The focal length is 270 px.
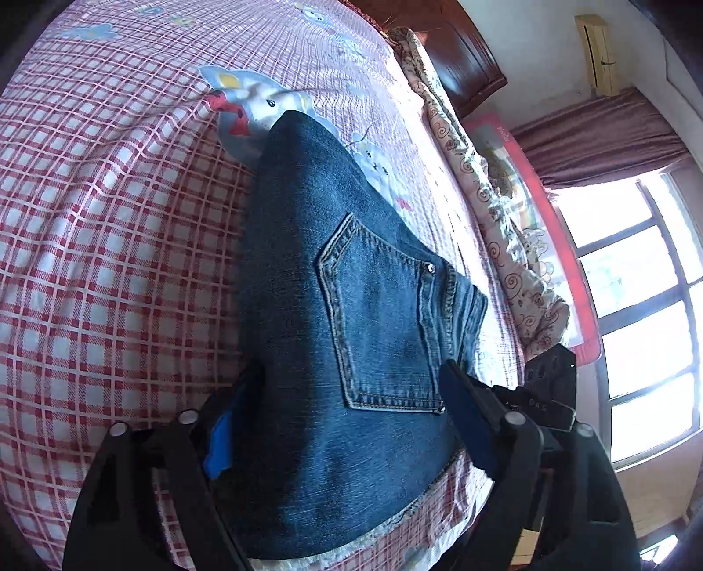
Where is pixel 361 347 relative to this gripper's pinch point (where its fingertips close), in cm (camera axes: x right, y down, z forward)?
(0.6, -0.8, 0.3)

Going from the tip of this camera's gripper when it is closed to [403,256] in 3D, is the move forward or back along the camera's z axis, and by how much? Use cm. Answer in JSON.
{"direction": "forward", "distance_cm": 7.0}

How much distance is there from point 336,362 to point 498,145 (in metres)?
1.952

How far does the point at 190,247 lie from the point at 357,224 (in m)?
0.095

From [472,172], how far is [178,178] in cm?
84.9

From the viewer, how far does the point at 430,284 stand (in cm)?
22.1

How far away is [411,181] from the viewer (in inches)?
15.18

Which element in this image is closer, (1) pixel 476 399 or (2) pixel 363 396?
(1) pixel 476 399

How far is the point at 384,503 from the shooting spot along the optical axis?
106 millimetres

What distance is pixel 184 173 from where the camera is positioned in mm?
114

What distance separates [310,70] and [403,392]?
385mm

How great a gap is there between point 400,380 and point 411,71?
4.178ft

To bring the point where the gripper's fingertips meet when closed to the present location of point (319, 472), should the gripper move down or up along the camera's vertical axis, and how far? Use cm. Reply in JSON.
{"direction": "down", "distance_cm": 3.4}

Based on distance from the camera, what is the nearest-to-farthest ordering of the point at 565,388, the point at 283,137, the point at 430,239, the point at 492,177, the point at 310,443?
the point at 310,443 → the point at 283,137 → the point at 565,388 → the point at 430,239 → the point at 492,177

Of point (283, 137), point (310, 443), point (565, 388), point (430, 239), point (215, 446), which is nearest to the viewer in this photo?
point (215, 446)

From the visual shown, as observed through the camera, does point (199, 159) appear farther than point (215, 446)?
Yes

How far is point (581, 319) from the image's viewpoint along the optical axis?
38.25 inches

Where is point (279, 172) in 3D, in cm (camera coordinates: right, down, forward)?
(-3.7, -6.4, 12.9)

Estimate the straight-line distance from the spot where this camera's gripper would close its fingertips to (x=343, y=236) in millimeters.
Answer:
67

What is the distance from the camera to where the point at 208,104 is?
0.432ft

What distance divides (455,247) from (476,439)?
0.424m

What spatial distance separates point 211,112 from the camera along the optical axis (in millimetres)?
135

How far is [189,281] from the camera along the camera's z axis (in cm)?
10.7

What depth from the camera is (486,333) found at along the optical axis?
17.86 inches

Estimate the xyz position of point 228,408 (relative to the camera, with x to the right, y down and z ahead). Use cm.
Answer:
(-4.1, 3.8, 7.9)

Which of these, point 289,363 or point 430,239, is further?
point 430,239

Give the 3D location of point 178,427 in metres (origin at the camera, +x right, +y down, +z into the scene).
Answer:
(-0.055, 0.042, 0.066)
